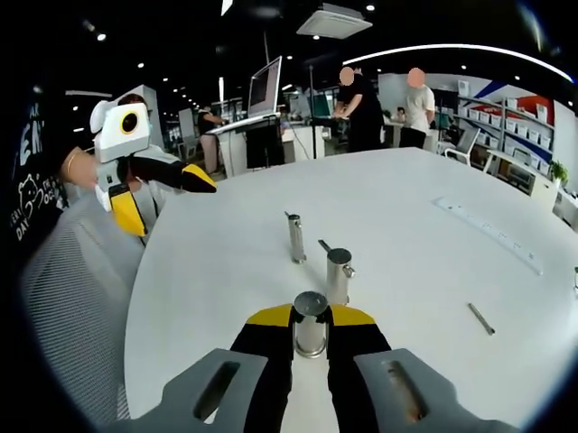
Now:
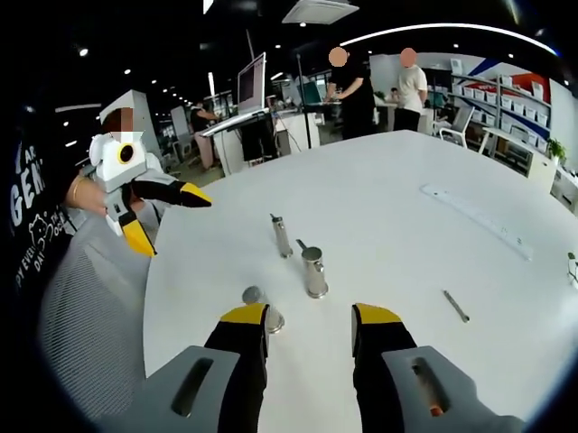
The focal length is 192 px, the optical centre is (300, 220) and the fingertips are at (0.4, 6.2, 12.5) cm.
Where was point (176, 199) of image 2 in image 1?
[177, 182]
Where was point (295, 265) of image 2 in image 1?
[309, 272]
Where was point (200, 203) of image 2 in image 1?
[204, 188]
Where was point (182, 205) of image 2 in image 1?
[183, 189]
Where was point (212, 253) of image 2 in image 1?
[214, 249]
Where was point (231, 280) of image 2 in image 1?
[234, 280]
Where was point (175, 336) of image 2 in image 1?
[165, 337]
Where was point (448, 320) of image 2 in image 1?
[473, 333]
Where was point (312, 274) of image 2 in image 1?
[337, 281]
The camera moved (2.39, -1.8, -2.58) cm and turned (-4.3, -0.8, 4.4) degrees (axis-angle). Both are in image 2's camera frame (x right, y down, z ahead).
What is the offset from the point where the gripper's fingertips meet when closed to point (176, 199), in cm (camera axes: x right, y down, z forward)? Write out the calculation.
Match in image 1: (177, 182)
Lens distortion: significant, but it mostly cancels in the depth
With the camera's turn undone = (177, 182) rotated by (4.3, 0.8, -4.4) degrees = (176, 177)
Parallax in y = 177 - 199 = -22 px
Pixels from centre = 177 - 220 = -43 px
Depth = (focal length * move down - pixels from centre * move ahead) / parallax = (192 * (-1.8) - (-43) * (-2.58)) / (-22) = (-345.6 - 110.94) / (-22) = -456.54 / (-22) = 20.8 cm
Right of the camera ≈ -15.9 cm
Down from the camera ≈ -2.7 cm
Offset = (right, down, depth) - fingertips = (-15.9, -2.7, 20.8) - (0.4, 6.2, 12.5) = (-16.3, -8.9, 8.3) cm
Would closing now pinch that exact spot? no
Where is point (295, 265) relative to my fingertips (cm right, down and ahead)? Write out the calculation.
Match in image 1: (309, 272)
Lens distortion: small
With the camera's turn undone = (309, 272) rotated by (4.3, 0.8, -4.4) degrees = (315, 256)
Parallax in x = 315 - 295 = 20 px
Pixels from centre = 315 - 300 = 15 px
Depth = (focal length * move right - pixels from centre * move ahead) / parallax = (192 * 2.39 - 15 * (-2.58)) / 20 = (458.88 - (-38.7)) / 20 = 497.58 / 20 = 24.9 cm
Right of the camera = (x - centre x) * depth / focal length = (295 - 300) * 24.9 / 192 = -0.6 cm
Down from the camera = (y - centre y) * depth / focal length = (265 - 220) * 24.9 / 192 = 5.8 cm
Offset = (right, down, depth) - fingertips = (-0.6, 5.8, 24.9) - (0.4, 6.2, 12.5) = (-1.0, -0.4, 12.4) cm
Would closing now pinch that exact spot? no
